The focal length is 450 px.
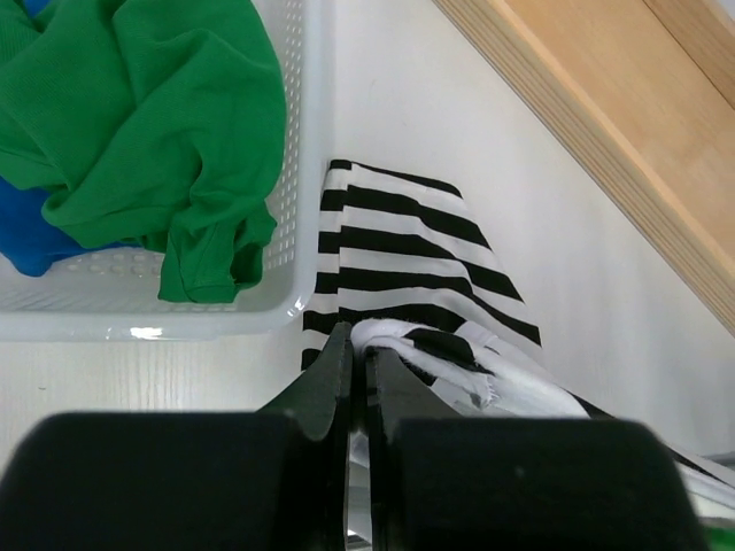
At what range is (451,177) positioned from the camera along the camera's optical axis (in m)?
0.444

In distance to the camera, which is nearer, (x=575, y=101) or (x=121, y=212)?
(x=121, y=212)

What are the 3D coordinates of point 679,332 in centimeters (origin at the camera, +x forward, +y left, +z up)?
(49.3, -34.5, -5.8)

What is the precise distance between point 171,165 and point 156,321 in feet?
0.310

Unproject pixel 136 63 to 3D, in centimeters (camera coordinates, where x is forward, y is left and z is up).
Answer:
(23.9, 12.6, 11.6)

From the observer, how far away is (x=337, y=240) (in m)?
0.404

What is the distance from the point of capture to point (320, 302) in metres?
0.392

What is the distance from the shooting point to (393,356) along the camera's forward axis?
114 mm

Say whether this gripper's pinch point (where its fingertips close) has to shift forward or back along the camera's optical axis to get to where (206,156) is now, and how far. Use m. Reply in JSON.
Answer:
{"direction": "forward", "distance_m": 0.120}

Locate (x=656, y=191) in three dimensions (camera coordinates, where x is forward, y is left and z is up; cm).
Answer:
(44.4, -28.8, 8.9)

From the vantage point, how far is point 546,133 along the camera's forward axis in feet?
1.572

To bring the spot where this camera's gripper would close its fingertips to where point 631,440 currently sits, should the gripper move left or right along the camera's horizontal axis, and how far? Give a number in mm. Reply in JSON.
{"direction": "right", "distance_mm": 22}

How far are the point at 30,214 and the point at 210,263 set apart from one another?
0.450 feet

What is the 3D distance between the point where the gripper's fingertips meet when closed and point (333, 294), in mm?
249

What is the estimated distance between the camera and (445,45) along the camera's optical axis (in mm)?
461

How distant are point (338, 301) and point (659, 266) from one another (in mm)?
369

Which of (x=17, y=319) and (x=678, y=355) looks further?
(x=678, y=355)

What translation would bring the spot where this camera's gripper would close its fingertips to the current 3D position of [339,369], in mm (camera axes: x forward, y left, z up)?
(-46, 5, -1)

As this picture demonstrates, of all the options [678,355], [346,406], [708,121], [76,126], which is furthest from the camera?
[708,121]

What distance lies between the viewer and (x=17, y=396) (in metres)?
0.331

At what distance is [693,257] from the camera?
472 millimetres

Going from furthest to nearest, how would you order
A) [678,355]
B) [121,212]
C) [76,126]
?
[678,355]
[121,212]
[76,126]

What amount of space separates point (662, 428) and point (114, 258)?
1.830ft

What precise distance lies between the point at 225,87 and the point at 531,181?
0.325m

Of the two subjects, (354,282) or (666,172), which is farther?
(666,172)

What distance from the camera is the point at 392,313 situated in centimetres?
40.0

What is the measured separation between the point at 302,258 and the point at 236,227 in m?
0.065
